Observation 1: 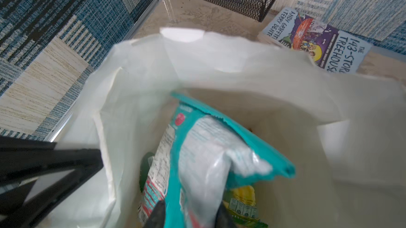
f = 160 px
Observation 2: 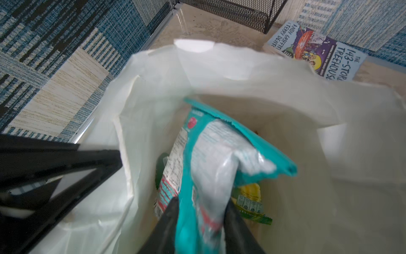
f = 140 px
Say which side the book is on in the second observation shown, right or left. right
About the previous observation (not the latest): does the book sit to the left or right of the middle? right
